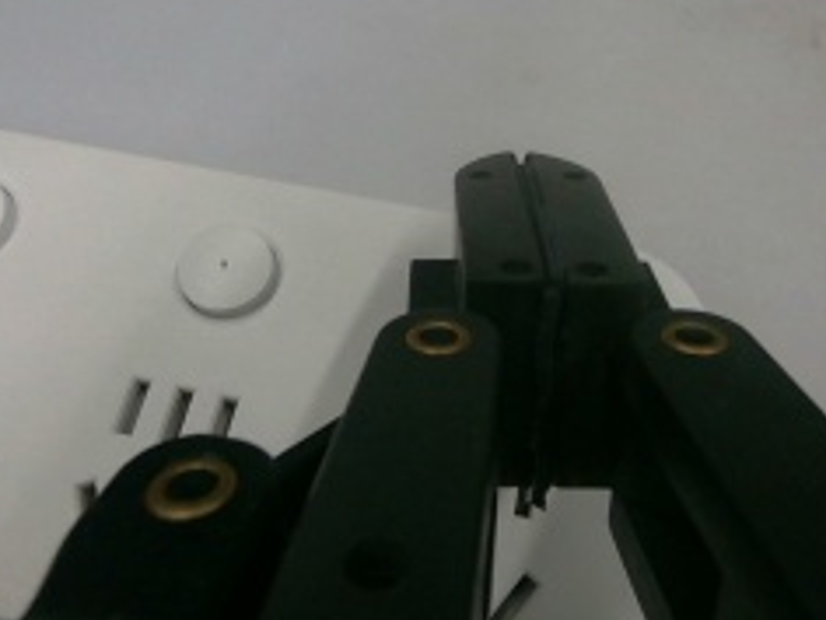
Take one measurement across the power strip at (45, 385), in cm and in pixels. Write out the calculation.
Actual span ≈ 6.9 cm
Endpoints: (3, 614), (90, 149)
Span in pixels = √((90 - 3)² + (614 - 149)²) = 473 px
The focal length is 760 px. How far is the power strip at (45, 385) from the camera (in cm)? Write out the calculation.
Distance = focal length × actual span / span in pixels = 760 × 6.9 / 473 = 11.1 cm
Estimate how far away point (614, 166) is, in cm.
16.1
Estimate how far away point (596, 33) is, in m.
0.177
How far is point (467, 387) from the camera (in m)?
0.069
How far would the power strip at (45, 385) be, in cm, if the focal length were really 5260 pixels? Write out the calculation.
Distance = focal length × actual span / span in pixels = 5260 × 6.9 / 473 = 76.7 cm
